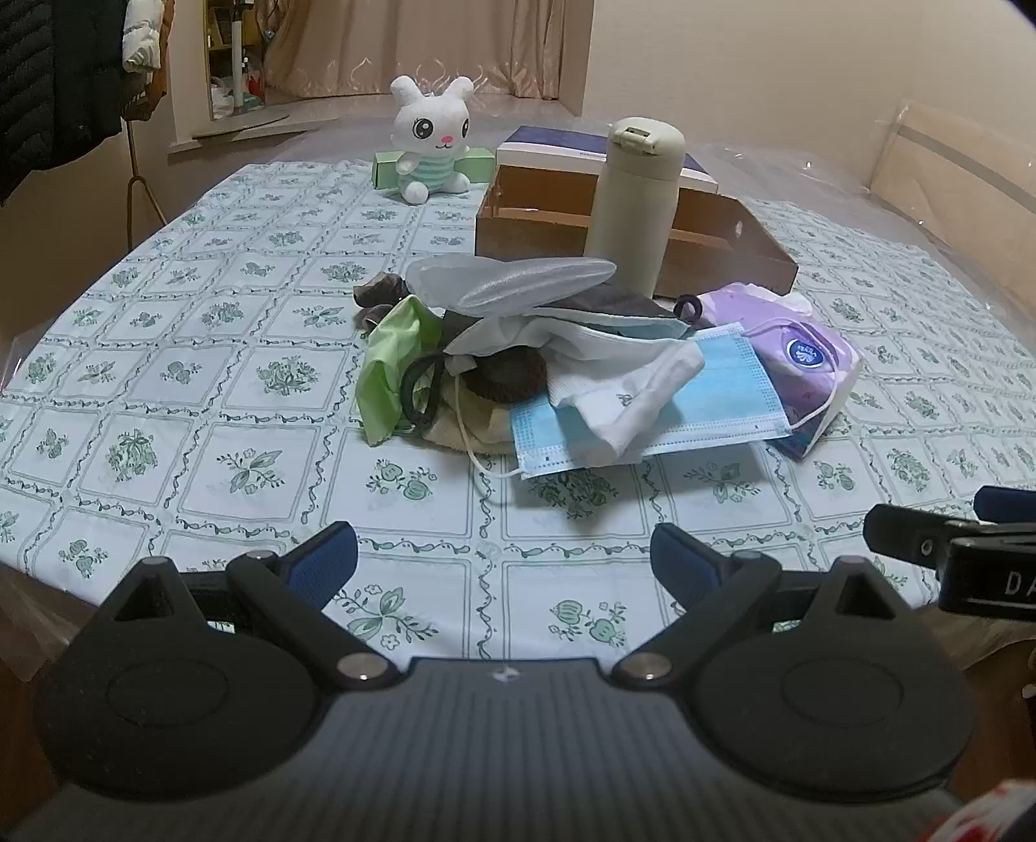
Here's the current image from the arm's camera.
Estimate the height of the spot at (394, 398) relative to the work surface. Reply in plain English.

Its height is 27 mm.

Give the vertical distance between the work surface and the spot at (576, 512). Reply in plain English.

It's 0 mm up.

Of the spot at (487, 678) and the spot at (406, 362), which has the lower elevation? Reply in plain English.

It's the spot at (406, 362).

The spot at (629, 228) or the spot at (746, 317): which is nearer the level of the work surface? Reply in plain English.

It's the spot at (746, 317).

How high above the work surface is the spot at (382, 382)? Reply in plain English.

Its height is 39 mm.

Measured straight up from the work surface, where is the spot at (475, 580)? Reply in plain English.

It's 0 mm up.

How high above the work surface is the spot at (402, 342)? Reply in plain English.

It's 57 mm up.

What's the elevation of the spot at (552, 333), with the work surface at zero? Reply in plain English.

It's 68 mm up.

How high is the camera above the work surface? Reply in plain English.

It's 225 mm up.

